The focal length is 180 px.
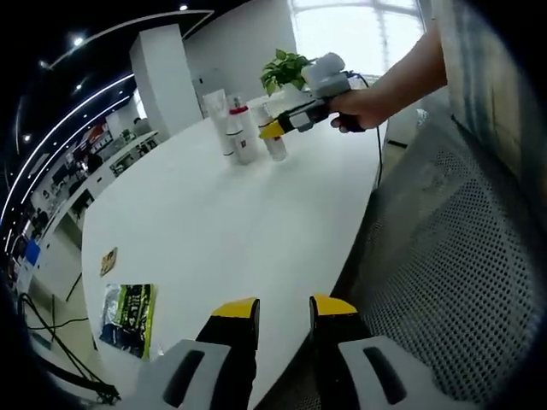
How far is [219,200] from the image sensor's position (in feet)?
1.05

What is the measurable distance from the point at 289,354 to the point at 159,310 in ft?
0.58

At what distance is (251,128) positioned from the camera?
369 millimetres

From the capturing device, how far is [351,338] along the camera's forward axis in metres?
0.06

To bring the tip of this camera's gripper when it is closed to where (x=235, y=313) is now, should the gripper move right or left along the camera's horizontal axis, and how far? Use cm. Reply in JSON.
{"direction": "left", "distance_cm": 2.3}

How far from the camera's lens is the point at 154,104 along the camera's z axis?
176.6 cm

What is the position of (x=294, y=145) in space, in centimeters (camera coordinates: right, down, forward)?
(3.1, -18.0, 43.7)

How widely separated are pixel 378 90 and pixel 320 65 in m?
0.10

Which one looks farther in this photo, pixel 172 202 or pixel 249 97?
pixel 249 97

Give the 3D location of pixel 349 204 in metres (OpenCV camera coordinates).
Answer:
(0.102, -0.017, 0.261)

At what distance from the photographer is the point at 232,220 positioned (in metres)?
0.28

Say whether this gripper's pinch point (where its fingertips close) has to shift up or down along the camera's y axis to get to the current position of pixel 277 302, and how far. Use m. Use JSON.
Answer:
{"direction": "down", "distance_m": 0.041}

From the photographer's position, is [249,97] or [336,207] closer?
[336,207]

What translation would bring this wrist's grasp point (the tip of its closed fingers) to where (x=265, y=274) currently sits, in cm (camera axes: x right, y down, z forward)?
(-1.7, 1.8, 7.8)

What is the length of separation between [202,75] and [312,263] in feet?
12.33

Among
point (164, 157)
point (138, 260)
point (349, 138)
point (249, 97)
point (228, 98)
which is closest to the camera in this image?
point (138, 260)

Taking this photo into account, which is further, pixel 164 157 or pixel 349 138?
pixel 164 157

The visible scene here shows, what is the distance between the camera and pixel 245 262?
0.716ft

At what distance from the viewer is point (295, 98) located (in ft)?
3.19

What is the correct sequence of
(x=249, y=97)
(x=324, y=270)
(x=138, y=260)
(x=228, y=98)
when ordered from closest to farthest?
(x=324, y=270) < (x=138, y=260) < (x=228, y=98) < (x=249, y=97)

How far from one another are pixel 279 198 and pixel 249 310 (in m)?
0.22

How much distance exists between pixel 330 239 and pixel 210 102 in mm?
345

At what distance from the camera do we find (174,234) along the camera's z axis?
27.5 centimetres

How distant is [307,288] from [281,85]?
1.21 m

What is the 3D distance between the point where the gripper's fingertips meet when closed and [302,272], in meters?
0.08

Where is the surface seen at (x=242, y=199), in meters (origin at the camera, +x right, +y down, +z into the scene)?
(-0.069, -0.029, 0.309)

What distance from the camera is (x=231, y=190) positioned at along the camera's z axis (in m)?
0.34
